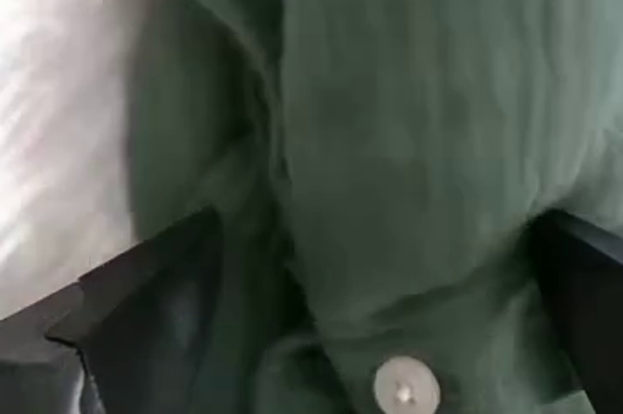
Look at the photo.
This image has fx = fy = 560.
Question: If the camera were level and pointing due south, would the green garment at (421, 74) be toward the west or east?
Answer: west

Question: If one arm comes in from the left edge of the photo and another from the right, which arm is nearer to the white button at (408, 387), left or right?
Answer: right

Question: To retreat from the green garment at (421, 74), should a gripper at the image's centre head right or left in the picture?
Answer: left

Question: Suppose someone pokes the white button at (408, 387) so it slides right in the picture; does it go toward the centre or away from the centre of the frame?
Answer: away from the centre

